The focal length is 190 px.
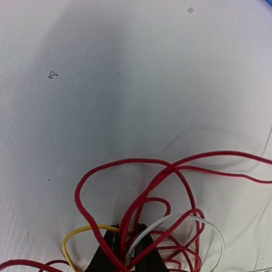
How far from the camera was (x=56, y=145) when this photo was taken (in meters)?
0.09

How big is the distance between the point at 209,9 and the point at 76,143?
113 mm

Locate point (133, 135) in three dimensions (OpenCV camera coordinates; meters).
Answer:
(-0.001, 0.000, 0.095)

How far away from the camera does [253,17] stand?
107mm

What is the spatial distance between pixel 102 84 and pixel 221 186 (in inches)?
3.47

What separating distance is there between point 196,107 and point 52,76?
0.249ft

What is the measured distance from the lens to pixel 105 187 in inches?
3.68

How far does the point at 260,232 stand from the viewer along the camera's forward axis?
0.12 metres

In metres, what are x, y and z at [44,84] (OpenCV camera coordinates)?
(-0.044, -0.025, 0.085)

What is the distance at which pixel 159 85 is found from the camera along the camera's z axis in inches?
3.78

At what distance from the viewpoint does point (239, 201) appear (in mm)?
110

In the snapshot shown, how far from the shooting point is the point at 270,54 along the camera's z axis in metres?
0.11

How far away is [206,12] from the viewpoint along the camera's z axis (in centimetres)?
10.0

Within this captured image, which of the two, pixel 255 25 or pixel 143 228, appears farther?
pixel 255 25

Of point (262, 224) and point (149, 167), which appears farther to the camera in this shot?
point (262, 224)

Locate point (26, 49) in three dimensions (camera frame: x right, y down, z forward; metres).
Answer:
(-0.056, -0.044, 0.082)

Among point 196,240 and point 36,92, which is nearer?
point 36,92

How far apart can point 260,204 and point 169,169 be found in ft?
0.27

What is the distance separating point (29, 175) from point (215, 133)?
0.331ft

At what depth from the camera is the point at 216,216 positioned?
10.7 cm

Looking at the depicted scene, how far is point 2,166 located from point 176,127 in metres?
0.09
